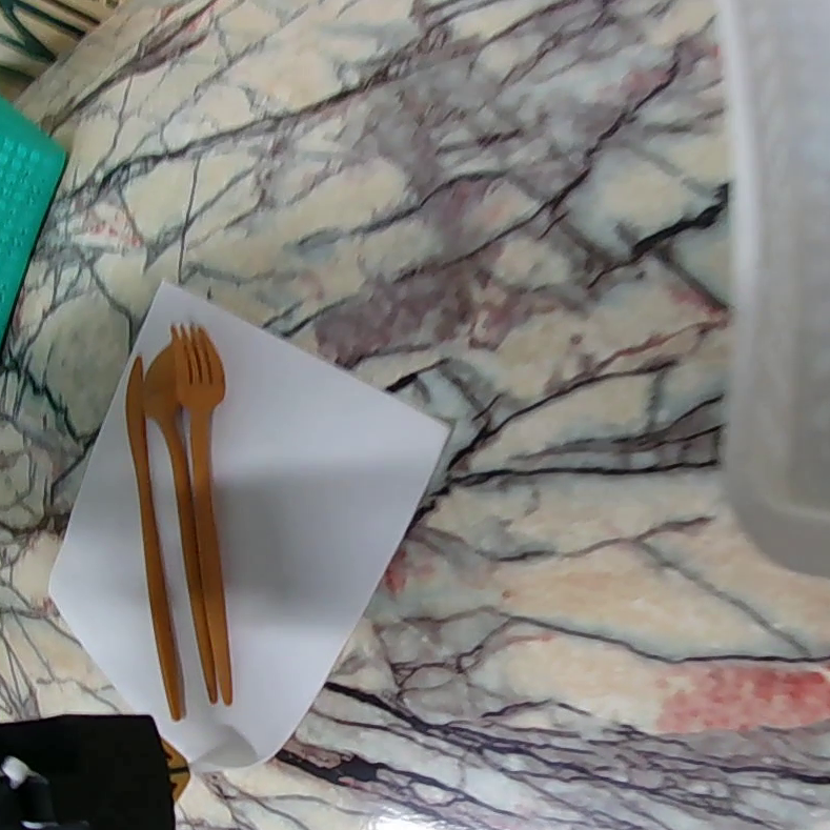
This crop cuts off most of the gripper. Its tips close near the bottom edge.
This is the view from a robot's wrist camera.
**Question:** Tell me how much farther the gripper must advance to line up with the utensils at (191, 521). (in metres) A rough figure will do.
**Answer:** 0.22 m

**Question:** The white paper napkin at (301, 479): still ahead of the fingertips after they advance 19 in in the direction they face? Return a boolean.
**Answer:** false

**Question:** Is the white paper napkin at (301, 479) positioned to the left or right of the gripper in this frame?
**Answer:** left

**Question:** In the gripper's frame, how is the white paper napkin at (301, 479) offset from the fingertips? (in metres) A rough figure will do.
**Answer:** left by 0.02 m, down by 0.05 m, forward by 0.20 m

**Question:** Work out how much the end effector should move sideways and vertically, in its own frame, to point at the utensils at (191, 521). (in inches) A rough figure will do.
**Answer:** left by 3 in, down by 3 in

